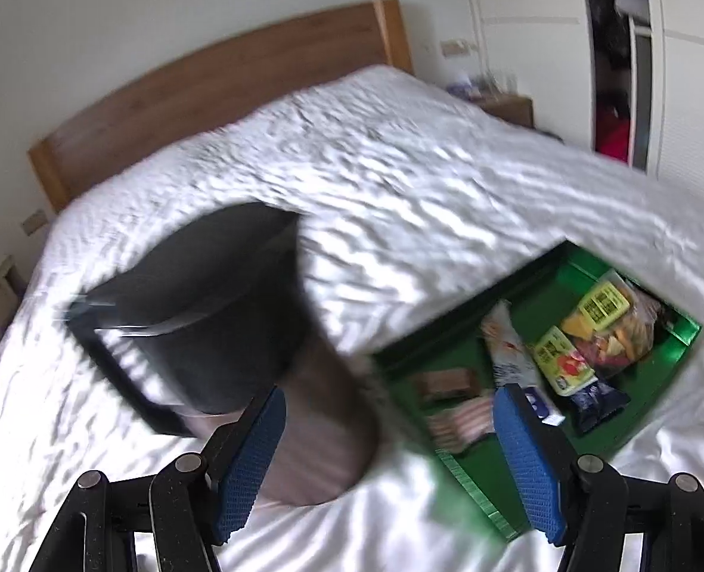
**Camera distance of the spot at [608, 107]?**
Looks like 1.429 m.

**From the viewpoint of this shot, is the spot at [620, 64] under 0.6 m away? Answer yes or no.**
no

**the depth at the spot at [452, 329]?**
Estimated at 0.392 m.

